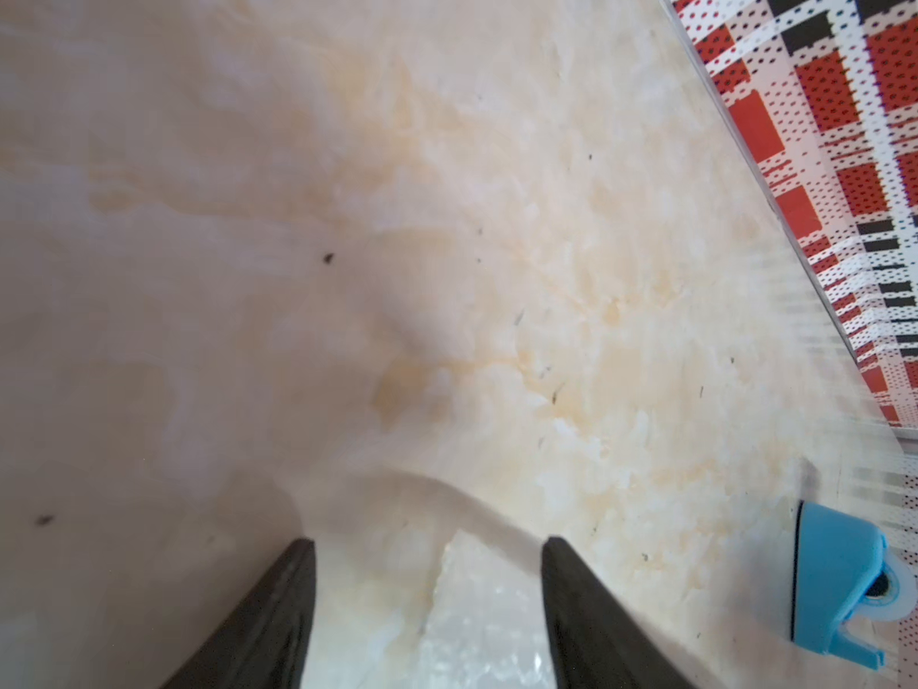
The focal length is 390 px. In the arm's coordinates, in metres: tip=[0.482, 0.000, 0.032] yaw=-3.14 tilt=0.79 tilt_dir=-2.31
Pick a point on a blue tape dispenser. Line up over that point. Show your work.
Blue tape dispenser: at (833, 584)
Where the gripper would land: (387, 534)
Error right in the picture ~ 0.359 m
Error up in the picture ~ -0.102 m
Picture right, in the arm's axes = (cos(yaw), sin(yaw)) = (cos(-3.14), sin(-3.14)) = (-1.000, -0.002)
Picture up, in the arm's axes = (-sin(yaw), cos(yaw)) = (0.002, -1.000)
Move = error right * picture right + error up * picture up = 0.359 * (-1.000, -0.002) + (-0.102) * (0.002, -1.000) = (-0.359, 0.101) m
Target = tip + move = (0.482, 0.000) + (-0.359, 0.101) = (0.123, 0.101) m
Distance to move = sqrt((-0.359)**2 + 0.101**2) = 0.373 m
Lined up before moving (within 0.02 m)? 0.373 >= 0.02, so no
